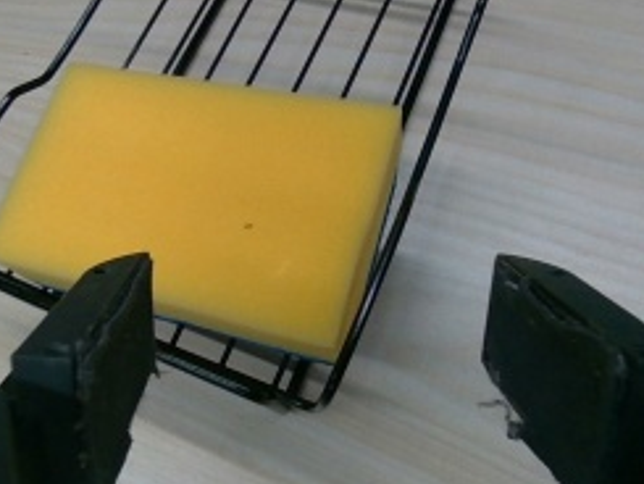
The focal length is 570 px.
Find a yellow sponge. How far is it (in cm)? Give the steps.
Position in the image: (227, 177)
Endpoints: (161, 313), (224, 84)
Span in pixels = √((224 − 161)² + (313 − 84)²) = 238 px
Physical span ≈ 7.2 cm
Depth = focal length × physical span ÷ span in pixels = 570 × 7.2 ÷ 238 = 17.2 cm
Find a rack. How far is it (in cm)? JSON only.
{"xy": [277, 14], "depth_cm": 26.7}
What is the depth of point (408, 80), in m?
0.238
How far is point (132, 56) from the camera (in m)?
0.275
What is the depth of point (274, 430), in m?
0.196
